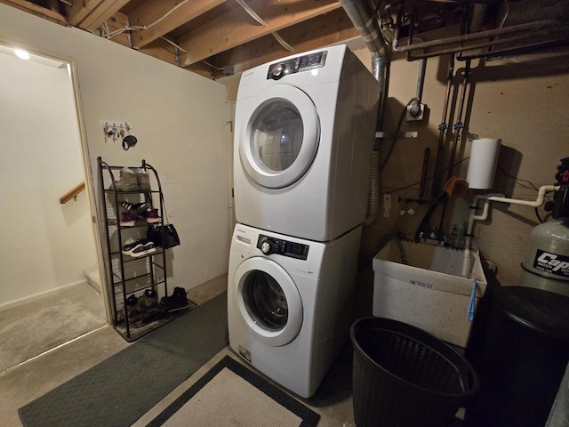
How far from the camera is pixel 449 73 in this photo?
142 cm

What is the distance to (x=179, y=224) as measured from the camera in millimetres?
2256

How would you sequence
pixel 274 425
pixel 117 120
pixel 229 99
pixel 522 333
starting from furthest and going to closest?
1. pixel 229 99
2. pixel 117 120
3. pixel 274 425
4. pixel 522 333

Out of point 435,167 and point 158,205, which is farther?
point 158,205

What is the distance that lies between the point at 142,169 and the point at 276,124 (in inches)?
51.4

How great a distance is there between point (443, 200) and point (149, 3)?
2540 millimetres

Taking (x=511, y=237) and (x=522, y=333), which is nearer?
(x=522, y=333)

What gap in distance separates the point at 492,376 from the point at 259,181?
1.44m

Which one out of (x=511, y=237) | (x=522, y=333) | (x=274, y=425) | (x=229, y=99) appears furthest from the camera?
(x=229, y=99)

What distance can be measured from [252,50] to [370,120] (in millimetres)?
1598

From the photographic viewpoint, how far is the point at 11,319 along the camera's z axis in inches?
74.9

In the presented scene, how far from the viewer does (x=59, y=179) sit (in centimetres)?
231

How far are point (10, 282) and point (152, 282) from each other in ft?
4.25

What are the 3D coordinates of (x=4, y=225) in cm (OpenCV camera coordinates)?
(-253, 11, 202)

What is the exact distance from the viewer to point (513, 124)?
51.9 inches

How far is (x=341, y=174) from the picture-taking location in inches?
44.6

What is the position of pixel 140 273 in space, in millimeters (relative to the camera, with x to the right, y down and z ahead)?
(-1303, 541, 2014)

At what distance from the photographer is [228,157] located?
268 cm

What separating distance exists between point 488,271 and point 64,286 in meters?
3.81

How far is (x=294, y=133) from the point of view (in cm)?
124

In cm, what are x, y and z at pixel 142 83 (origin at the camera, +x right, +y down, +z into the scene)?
(-118, -109, 186)

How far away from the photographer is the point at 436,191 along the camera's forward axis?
153cm

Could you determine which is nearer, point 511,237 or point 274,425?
point 274,425
